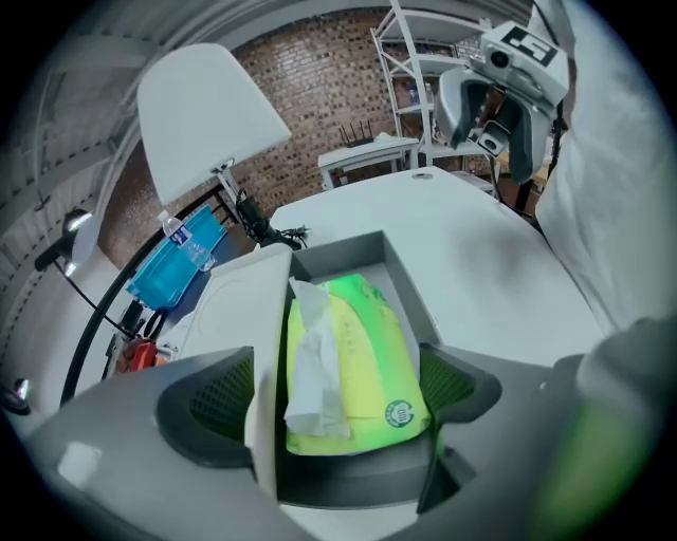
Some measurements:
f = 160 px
Question: Estimate the camera's range to the tissue pack at (365, 358). I need it in mm.
Answer: 92

Question: How far off is the point at (270, 185) from the tissue pack at (365, 358) in mm?
Answer: 2347

Question: Which sits further from the lens, the point at (474, 234) or the point at (270, 185)?
Answer: point at (270, 185)

Question: Which lies at the greater depth: the gray container at (350, 255) or the point at (327, 342)?
Answer: gray container at (350, 255)

Question: How much larger is the depth of the point at (416, 150) than that of the point at (431, 321) in mm?
Answer: 944

